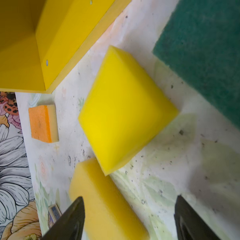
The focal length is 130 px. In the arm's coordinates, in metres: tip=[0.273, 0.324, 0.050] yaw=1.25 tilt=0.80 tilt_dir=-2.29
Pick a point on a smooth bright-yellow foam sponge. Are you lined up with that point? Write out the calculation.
Smooth bright-yellow foam sponge: pixel (126, 112)
Where the gripper would land if lowered vertically: (157, 180)
Gap right in the image ≈ -0.014 m
Gap up in the image ≈ 0.058 m
Image right, in the arm's axes = (cos(yaw), sin(yaw)) = (cos(1.25), sin(1.25)) = (0.315, 0.949)
Image up, in the arm's axes = (-sin(yaw), cos(yaw)) = (-0.949, 0.315)
Move = gap right × image right + gap up × image up = -0.014 × (0.315, 0.949) + 0.058 × (-0.949, 0.315) = (-0.059, 0.005) m
Target = tip + move = (0.273, 0.324) + (-0.059, 0.005) = (0.214, 0.329) m
Length of the move = √((-0.059)² + 0.005²) = 0.059 m
Lined up (within 0.02 m)? 0.059 ≥ 0.02, so no
